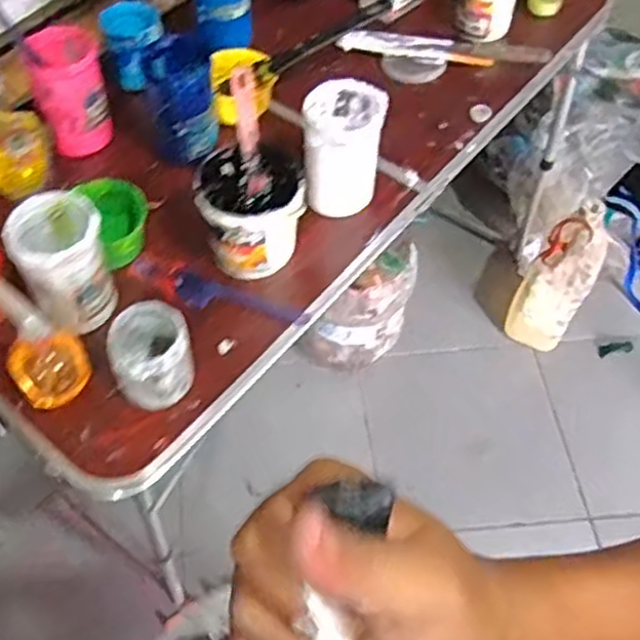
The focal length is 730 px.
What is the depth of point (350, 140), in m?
0.89
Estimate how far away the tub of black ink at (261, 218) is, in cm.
91.5
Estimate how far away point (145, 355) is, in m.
0.78
